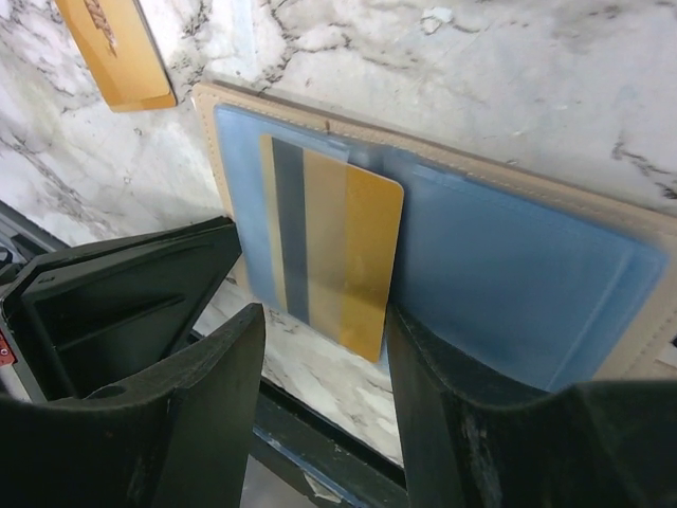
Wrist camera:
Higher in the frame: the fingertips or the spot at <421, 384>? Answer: the fingertips
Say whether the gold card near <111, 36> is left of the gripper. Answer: yes
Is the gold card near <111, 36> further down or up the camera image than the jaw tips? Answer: up
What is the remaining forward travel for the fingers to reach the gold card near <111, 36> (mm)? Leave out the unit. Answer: 92
